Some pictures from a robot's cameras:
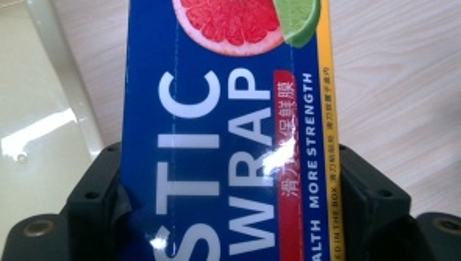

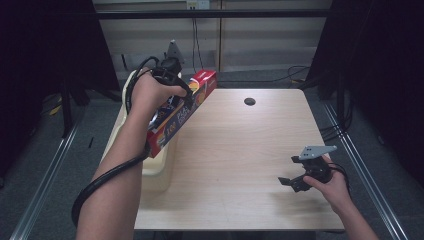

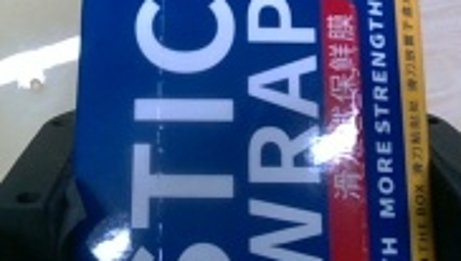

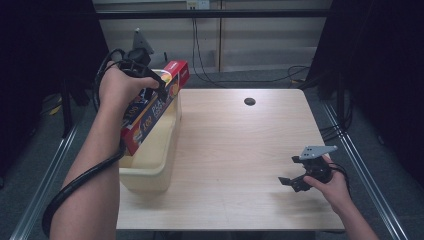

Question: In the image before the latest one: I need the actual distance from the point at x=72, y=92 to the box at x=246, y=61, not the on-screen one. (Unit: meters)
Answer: About 0.290 m.

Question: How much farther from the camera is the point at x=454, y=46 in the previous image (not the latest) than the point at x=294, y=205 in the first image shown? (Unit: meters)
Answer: 0.343 m.

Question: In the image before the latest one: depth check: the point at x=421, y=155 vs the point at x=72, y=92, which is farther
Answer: The point at x=72, y=92.

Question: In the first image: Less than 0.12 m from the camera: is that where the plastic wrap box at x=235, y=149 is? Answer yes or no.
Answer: Yes.

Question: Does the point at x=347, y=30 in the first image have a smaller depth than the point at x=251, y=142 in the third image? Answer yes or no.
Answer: No.

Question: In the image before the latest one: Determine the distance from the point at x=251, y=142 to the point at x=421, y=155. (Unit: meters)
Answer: About 0.026 m.

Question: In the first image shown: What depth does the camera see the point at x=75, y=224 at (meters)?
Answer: About 0.069 m.

